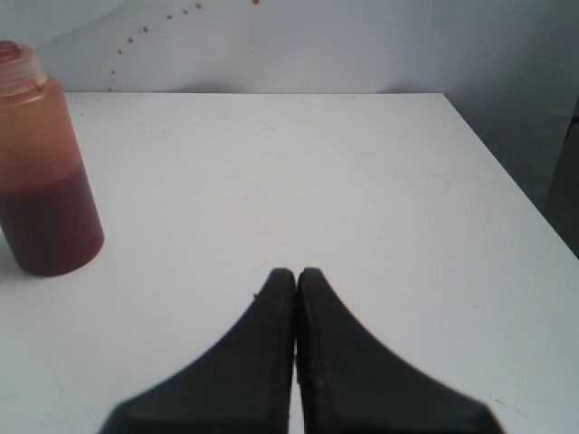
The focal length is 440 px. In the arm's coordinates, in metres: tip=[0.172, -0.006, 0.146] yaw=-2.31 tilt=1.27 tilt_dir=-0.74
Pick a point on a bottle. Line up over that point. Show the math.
Bottle: at (49, 216)
Where the gripper would land: below the picture
Gap right in the picture ~ -0.180 m
Gap up in the picture ~ 0.192 m
Picture right, in the arm's axes = (cos(yaw), sin(yaw)) = (cos(-2.31), sin(-2.31)) = (-0.674, -0.739)
Picture up, in the arm's axes = (-sin(yaw), cos(yaw)) = (0.739, -0.674)
Move = gap right * picture right + gap up * picture up = -0.180 * (-0.674, -0.739) + 0.192 * (0.739, -0.674) = (0.263, 0.004) m
Goal = tip + move = (0.172, -0.006) + (0.263, 0.004) = (0.435, -0.002) m
Distance to move = sqrt(0.263**2 + 0.004**2) = 0.263 m
Lined up before the move (within 0.02 m)? 0.263 >= 0.02, so no
